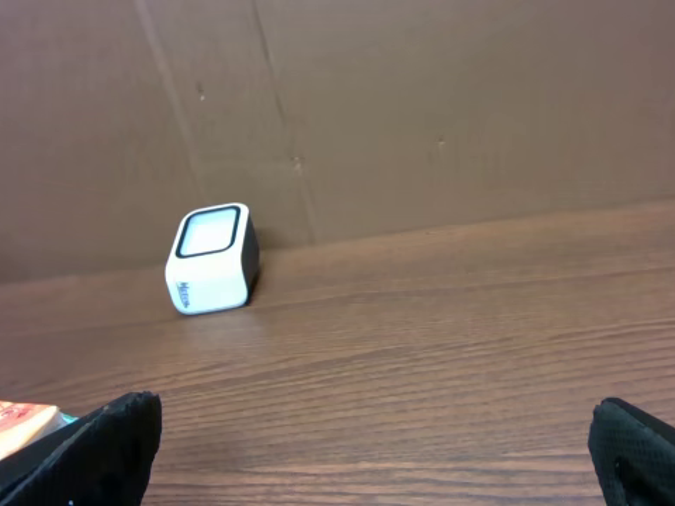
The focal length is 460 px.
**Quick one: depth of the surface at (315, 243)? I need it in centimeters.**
66.0 cm.

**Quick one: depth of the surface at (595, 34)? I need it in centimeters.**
48.2 cm.

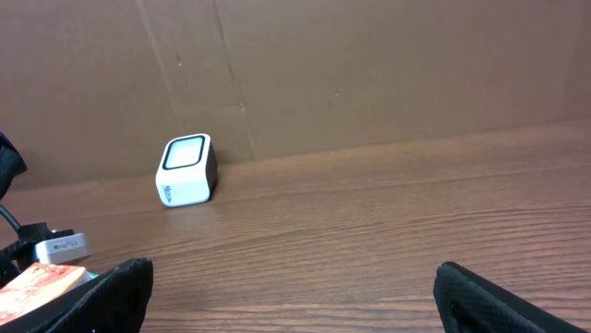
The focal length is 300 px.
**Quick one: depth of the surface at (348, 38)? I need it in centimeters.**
53.0 cm.

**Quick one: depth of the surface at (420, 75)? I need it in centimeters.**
54.4 cm.

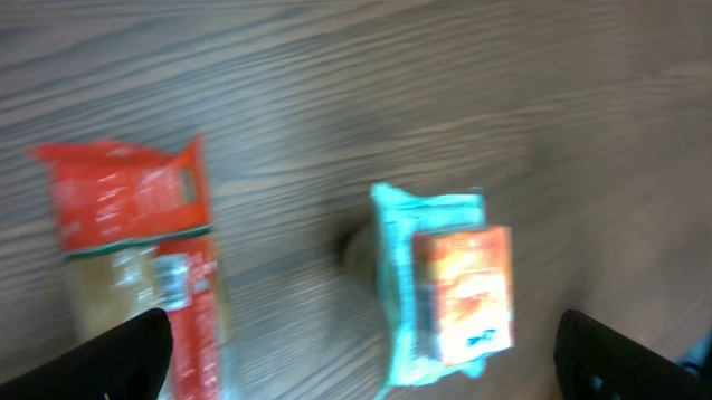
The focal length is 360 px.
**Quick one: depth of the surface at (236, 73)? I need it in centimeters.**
27.5 cm.

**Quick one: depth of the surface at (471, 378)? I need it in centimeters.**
37.7 cm.

